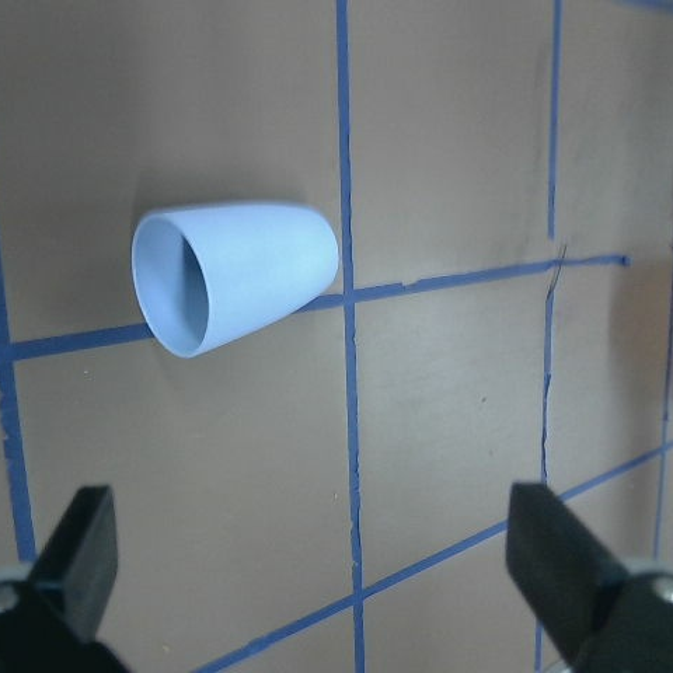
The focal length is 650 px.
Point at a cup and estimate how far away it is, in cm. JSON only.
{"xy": [222, 269], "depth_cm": 34.0}
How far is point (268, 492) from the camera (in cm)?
45.2
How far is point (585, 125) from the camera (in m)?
0.625
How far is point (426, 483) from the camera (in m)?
0.541
